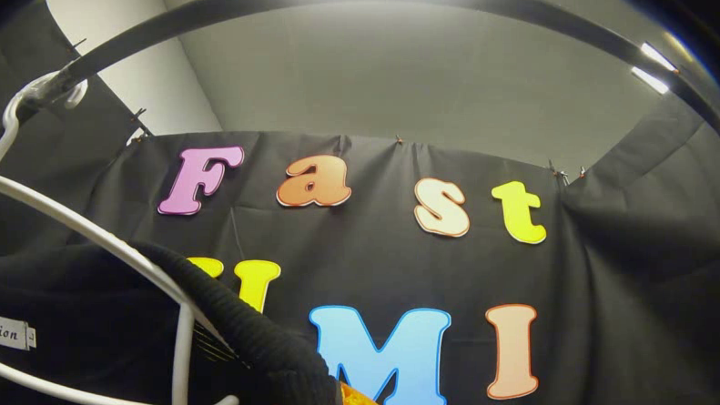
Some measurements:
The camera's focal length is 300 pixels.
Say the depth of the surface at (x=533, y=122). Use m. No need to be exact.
Approx. 1.94 m
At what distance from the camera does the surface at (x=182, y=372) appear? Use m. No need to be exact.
Approx. 0.11 m
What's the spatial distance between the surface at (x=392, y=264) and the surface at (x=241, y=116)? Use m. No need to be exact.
Approx. 2.20 m
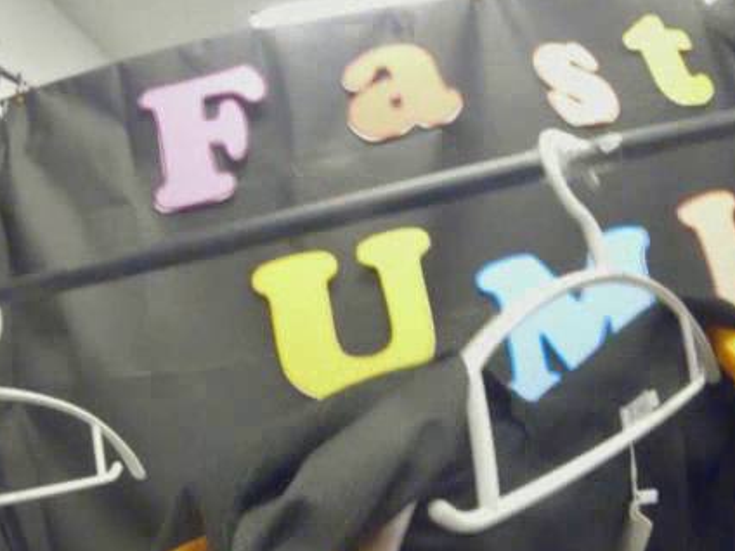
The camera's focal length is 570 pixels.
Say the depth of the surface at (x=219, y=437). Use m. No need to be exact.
Approx. 0.93 m
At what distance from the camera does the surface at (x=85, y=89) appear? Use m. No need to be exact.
Approx. 1.13 m
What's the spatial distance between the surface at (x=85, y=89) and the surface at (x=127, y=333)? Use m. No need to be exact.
Approx. 0.69 m
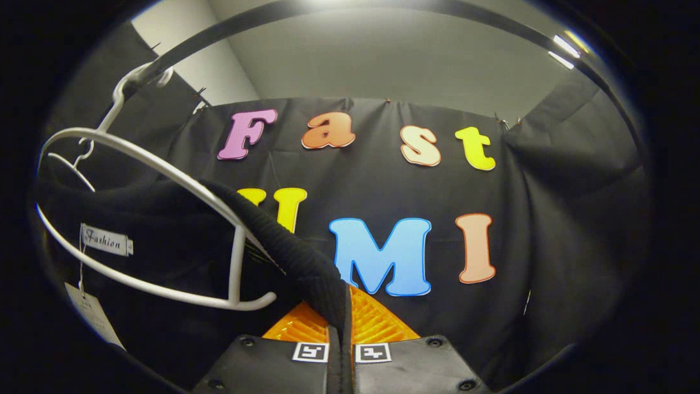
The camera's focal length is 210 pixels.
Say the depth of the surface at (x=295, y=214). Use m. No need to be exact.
Approx. 0.65 m
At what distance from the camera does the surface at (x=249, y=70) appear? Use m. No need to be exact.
Approx. 1.69 m
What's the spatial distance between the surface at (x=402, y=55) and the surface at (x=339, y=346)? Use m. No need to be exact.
Approx. 2.18 m
